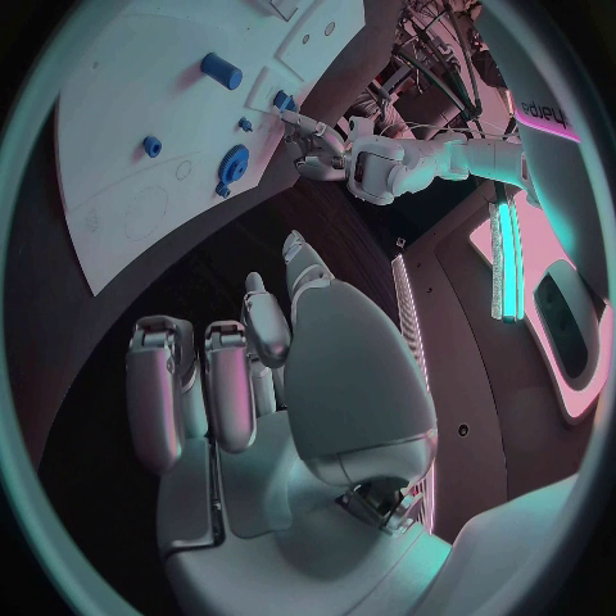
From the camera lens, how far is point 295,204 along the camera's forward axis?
1.37 m

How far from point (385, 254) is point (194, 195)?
304.0 centimetres

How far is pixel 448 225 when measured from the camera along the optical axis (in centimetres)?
190.2

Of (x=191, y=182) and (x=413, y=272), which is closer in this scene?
(x=191, y=182)

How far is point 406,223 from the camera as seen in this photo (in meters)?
2.41

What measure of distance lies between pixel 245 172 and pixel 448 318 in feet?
6.20

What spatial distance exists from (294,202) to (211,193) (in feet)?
4.12

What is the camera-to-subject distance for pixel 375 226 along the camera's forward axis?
260.7 cm

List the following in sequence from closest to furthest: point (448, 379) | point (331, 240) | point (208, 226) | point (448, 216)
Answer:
point (208, 226), point (448, 379), point (331, 240), point (448, 216)

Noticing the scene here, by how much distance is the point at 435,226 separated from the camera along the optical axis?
2.15m

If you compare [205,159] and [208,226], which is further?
[208,226]

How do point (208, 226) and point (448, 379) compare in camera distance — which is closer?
point (208, 226)

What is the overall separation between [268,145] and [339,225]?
66.89 inches

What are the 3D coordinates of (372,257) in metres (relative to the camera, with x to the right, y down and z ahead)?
(0.958, -0.556, 2.235)

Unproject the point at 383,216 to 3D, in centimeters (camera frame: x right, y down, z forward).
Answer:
(129.7, -119.1, 249.2)

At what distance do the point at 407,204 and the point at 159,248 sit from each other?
3027mm

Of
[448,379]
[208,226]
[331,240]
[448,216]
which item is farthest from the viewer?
[448,216]

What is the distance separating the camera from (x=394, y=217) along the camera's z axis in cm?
243.8

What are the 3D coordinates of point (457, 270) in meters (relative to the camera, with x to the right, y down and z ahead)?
(1.745, -0.340, 1.481)

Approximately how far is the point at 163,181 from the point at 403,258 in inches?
118.89

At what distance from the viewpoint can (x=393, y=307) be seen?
208.3 cm

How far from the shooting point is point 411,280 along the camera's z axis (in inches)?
82.27

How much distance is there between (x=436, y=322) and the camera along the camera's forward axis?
1.44 metres
